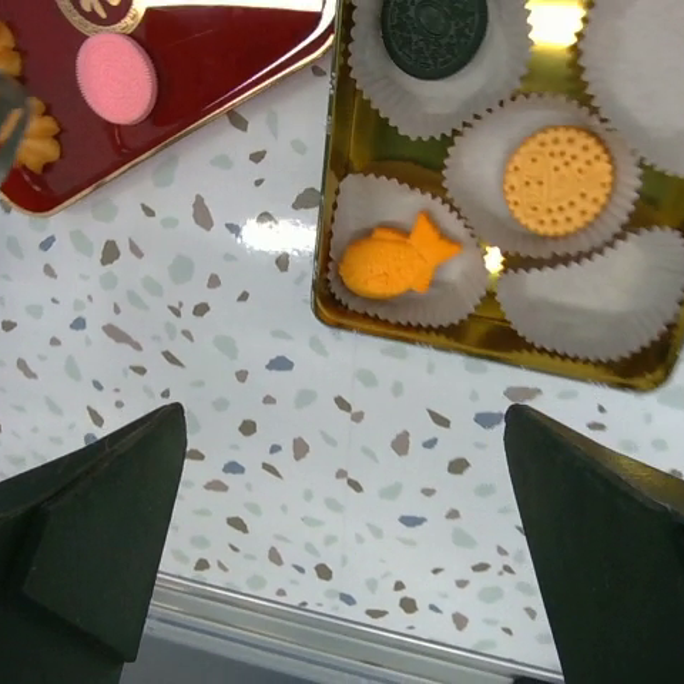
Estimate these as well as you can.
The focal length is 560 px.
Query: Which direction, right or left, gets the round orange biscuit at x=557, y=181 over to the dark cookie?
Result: left
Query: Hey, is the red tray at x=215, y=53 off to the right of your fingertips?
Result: no
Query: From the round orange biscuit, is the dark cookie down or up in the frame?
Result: up
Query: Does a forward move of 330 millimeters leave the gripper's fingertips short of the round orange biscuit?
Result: no
